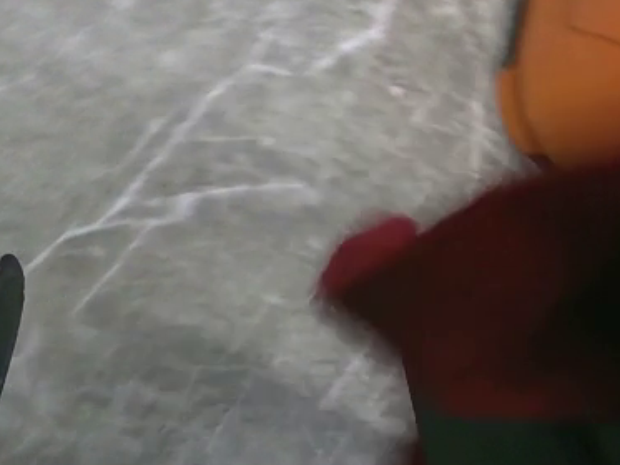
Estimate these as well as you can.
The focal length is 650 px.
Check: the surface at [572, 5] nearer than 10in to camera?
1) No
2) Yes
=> 1
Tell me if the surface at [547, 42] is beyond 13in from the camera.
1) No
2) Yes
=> 2
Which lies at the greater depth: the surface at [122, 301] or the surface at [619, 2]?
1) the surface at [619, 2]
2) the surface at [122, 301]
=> 1
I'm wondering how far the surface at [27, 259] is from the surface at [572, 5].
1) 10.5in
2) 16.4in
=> 2
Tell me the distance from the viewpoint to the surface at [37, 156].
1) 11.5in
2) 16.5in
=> 1
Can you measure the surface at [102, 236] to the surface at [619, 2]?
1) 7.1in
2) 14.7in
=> 2
